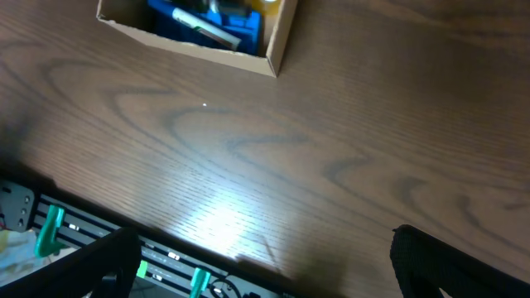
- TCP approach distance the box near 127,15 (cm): 28.2
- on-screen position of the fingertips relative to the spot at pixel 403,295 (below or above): above
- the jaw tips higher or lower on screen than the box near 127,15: lower
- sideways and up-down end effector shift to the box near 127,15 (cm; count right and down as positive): (-16.3, -8.3)
